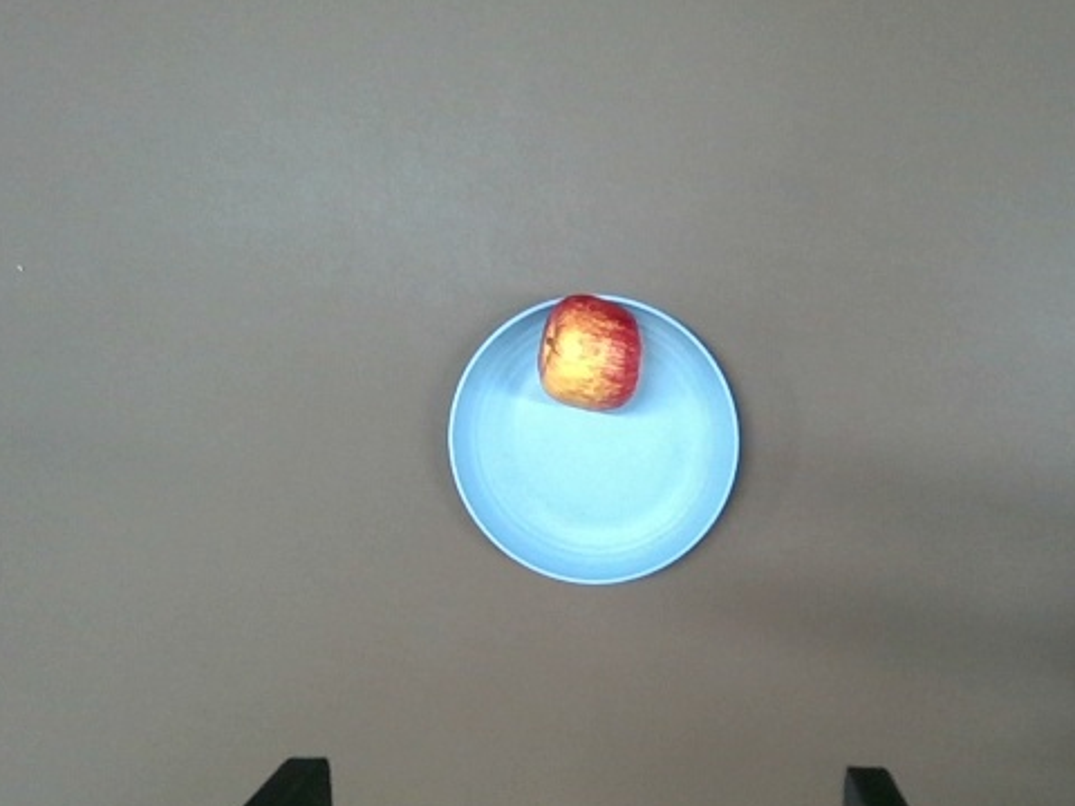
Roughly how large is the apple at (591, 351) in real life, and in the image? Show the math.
Real span ~ 7.1 cm
Edges: (578, 406), (604, 300)
Span in the image = sqrt((604 - 578)**2 + (406 - 300)**2) = 109 px
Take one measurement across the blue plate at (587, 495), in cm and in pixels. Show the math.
Real span ~ 20.4 cm
Edges: (449, 439), (737, 439)
Span in the image = 737 - 449 = 288 px
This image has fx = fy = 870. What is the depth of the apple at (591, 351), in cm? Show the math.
Distance = focal length * real span / span in the image = 870 * 7.1 / 109 = 56.7 cm
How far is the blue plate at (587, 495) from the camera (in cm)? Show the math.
Distance = focal length * real span / span in the image = 870 * 20.4 / 288 = 61.6 cm
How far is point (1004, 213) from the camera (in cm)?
59.2
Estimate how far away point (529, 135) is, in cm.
59.6
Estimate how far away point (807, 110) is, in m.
0.586
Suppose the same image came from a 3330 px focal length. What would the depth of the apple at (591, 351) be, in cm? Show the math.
Distance = focal length * real span / span in the image = 3330 * 7.1 / 109 = 216.9 cm
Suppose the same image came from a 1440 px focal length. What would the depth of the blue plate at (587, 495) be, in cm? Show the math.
Distance = focal length * real span / span in the image = 1440 * 20.4 / 288 = 102.0 cm
